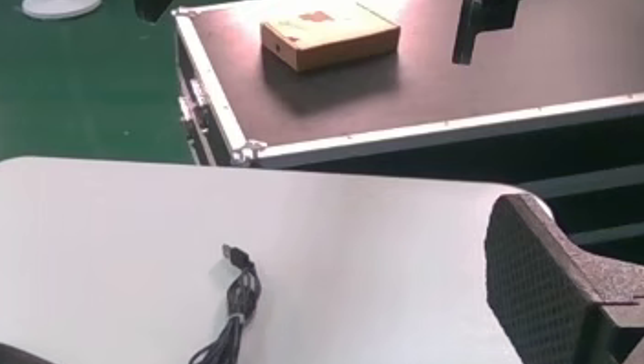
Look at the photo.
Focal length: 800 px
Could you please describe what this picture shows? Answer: A bundled black cable lies on a white tabletop, with a cardboard box on a dark, metal-edged case behind it and parts of a black gripper at the edges of the view.
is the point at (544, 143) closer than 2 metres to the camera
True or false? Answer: true
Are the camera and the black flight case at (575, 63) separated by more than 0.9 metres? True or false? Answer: true
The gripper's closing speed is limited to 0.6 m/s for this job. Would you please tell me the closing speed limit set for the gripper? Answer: The gripper's closing speed limit is 0.6 m/s.
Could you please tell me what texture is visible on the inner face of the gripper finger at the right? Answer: A fine grid-like texture
